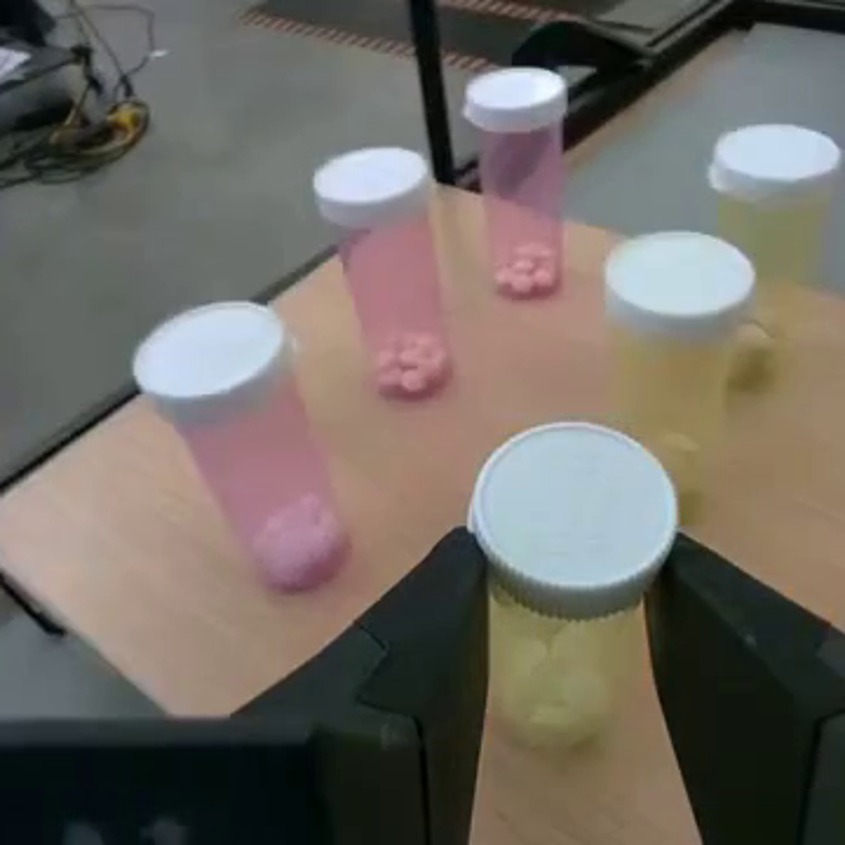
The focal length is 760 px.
width across the small pink bottle at pixel (517, 97) (meters): 0.022
the small pink bottle at pixel (517, 97) major axis length (meters): 0.057
the small pink bottle at pixel (517, 97) range from camera (meters): 0.186
the whitish-yellow bottle at pixel (573, 496) z-depth (meters): 0.087
the whitish-yellow bottle at pixel (573, 496) → the small pink bottle at pixel (517, 97) length (meters): 0.134
